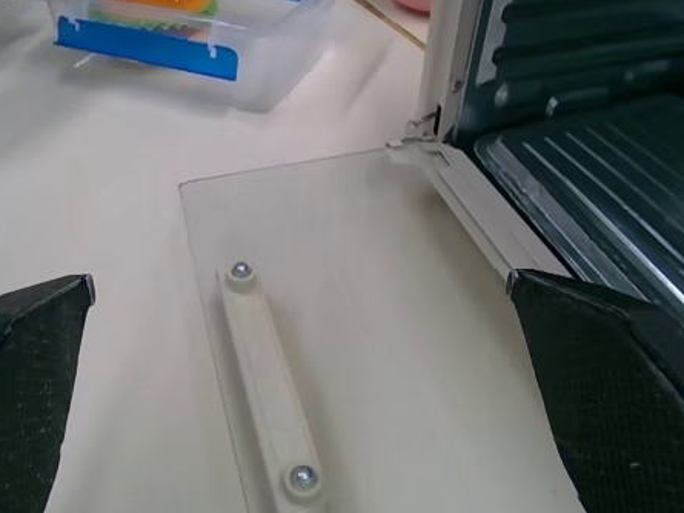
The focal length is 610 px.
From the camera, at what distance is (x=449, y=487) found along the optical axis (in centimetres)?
23.1

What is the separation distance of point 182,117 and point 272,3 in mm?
152

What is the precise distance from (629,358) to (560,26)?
0.930 feet

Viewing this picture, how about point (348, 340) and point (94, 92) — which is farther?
point (94, 92)

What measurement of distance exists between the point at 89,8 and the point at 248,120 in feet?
0.44

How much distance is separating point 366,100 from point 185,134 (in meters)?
0.13

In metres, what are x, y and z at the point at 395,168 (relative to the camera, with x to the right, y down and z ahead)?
(0.032, -0.054, 0.374)

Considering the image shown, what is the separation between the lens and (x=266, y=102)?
1.369 feet

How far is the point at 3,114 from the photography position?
404mm

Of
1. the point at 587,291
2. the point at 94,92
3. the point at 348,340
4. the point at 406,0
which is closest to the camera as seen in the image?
the point at 587,291

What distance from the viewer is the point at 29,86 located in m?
0.43

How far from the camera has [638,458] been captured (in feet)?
0.24

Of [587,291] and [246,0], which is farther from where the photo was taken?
[246,0]

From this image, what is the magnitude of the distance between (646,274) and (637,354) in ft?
0.71

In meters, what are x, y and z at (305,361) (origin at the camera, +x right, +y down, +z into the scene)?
(-0.017, 0.046, 0.268)

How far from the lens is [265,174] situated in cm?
36.6

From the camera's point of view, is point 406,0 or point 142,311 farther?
point 406,0

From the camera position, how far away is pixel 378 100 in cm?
43.6

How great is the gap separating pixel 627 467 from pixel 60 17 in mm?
456

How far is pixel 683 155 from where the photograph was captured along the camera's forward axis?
0.33 meters

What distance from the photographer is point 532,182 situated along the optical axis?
31.0cm

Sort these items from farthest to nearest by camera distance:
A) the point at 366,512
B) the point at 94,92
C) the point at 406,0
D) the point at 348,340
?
the point at 406,0 → the point at 94,92 → the point at 348,340 → the point at 366,512

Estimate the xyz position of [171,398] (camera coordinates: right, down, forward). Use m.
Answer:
(-0.071, 0.059, 0.250)
